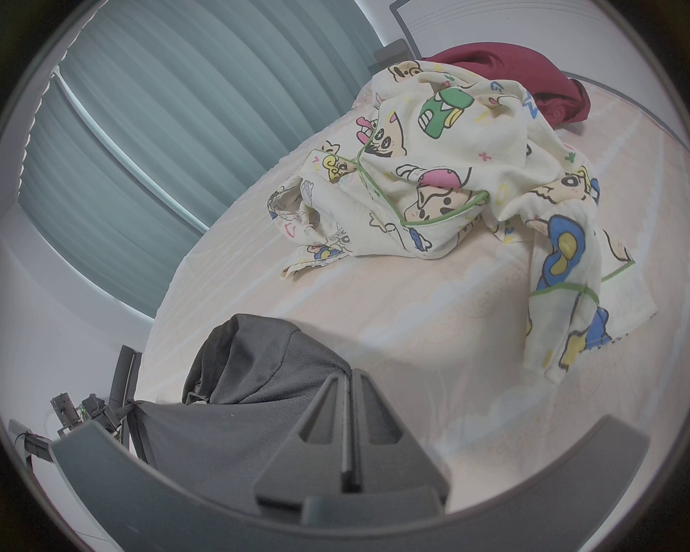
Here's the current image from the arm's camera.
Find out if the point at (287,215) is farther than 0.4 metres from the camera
No.
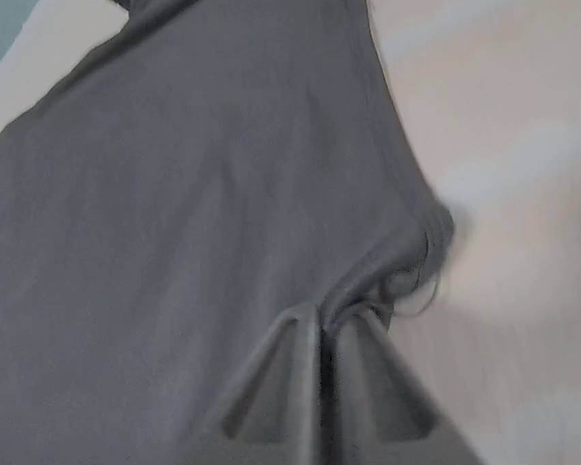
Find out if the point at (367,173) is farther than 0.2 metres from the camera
No.
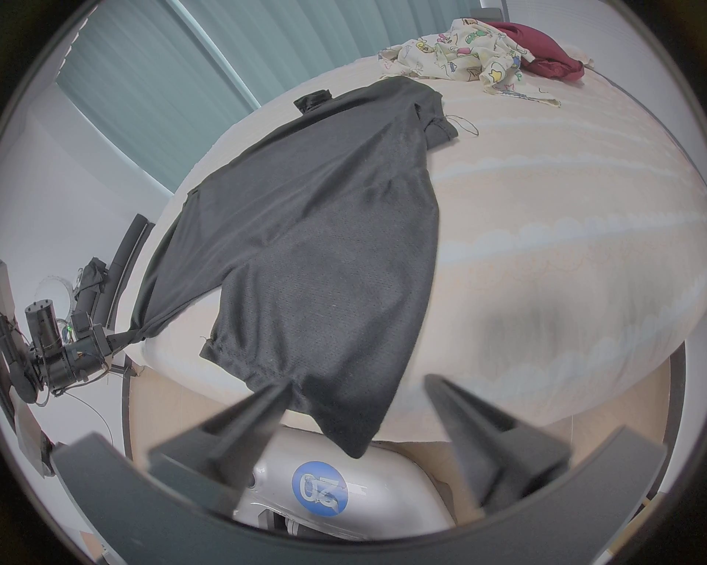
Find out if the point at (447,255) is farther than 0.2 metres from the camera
No.
